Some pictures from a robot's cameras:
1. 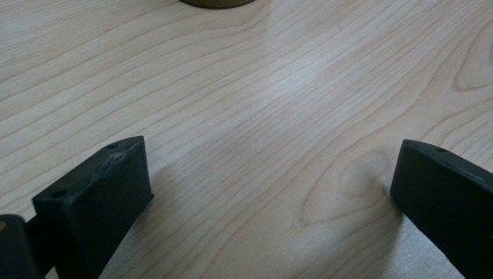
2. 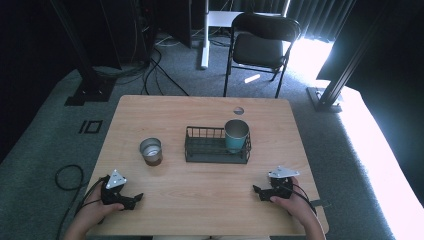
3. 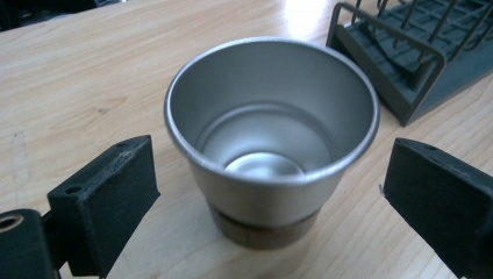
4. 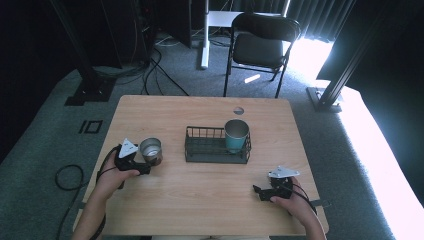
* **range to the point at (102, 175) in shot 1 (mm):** 62
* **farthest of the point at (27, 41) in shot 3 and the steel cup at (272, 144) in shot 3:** point at (27, 41) in shot 3
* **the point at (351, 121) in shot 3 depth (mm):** 112
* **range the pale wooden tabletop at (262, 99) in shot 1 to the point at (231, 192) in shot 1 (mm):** 43
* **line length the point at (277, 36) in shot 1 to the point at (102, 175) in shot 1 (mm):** 105
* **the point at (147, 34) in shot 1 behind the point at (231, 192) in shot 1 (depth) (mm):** 35
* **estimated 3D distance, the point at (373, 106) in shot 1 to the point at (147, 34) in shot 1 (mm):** 116
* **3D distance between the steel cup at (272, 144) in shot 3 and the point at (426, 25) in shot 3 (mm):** 165
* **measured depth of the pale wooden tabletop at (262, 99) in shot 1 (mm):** 112
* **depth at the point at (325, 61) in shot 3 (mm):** 116
